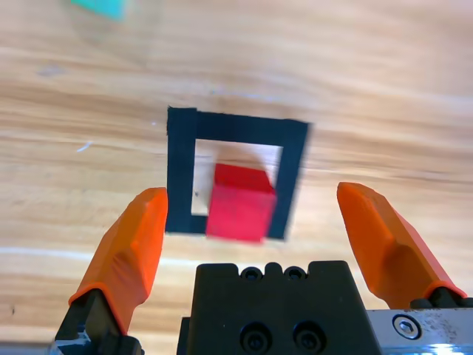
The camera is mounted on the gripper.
(1) From where this photo was taken, how far away is the small matte red cube in cm?
Solution: ~18.5 centimeters
(2) How wide do my fingers need to spread to hold the small matte red cube in cm?
Solution: ~4.1 centimeters
